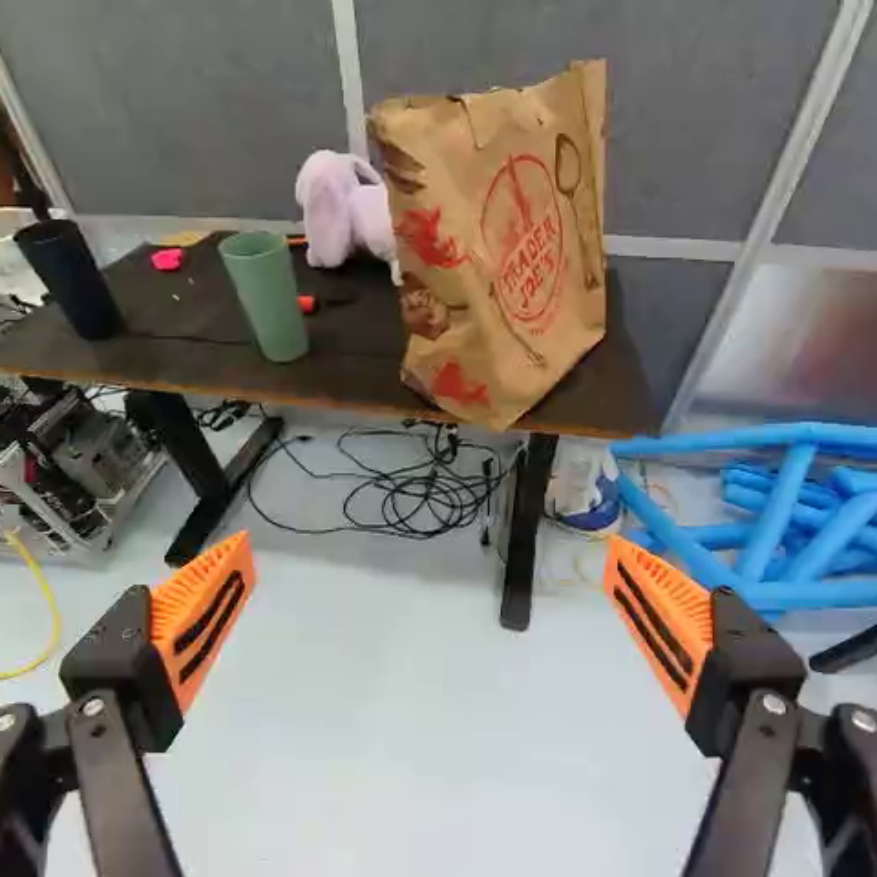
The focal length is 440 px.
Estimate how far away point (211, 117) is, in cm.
96.8
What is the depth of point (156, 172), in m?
1.08
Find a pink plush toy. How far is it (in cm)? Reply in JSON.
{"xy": [346, 207], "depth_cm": 83.1}
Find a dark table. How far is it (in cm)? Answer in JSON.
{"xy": [377, 375], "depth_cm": 63.5}
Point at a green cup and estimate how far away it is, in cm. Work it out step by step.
Pixel: (265, 293)
Endpoints: (241, 306), (296, 283)
Apparent size = sqrt((296 - 241)**2 + (306 - 283)**2) = 60 px
Actual size ~ 8.2 cm
Distance = focal length * actual size / apparent size = 440 * 8.2 / 60 = 60.1 cm
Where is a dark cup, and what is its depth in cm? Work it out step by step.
Pixel: (68, 278)
Endpoints: (48, 294), (96, 265)
Apparent size = sqrt((96 - 48)**2 + (294 - 265)**2) = 56 px
Actual size ~ 8.6 cm
Distance = focal length * actual size / apparent size = 440 * 8.6 / 56 = 67.6 cm
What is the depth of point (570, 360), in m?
0.61
